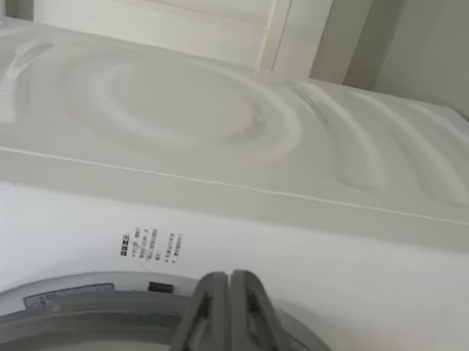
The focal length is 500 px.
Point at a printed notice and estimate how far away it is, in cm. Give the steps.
Pixel: (153, 245)
Opposite edges: (120, 240), (181, 249)
Size in the image = sqrt((181 - 120)**2 + (249 - 240)**2) = 62 px
Real size ~ 5.1 cm
Distance = focal length * real size / size in the image = 500 * 5.1 / 62 = 41.1 cm
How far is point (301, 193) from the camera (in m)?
0.437
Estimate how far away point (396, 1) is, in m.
1.070
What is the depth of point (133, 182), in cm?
41.3
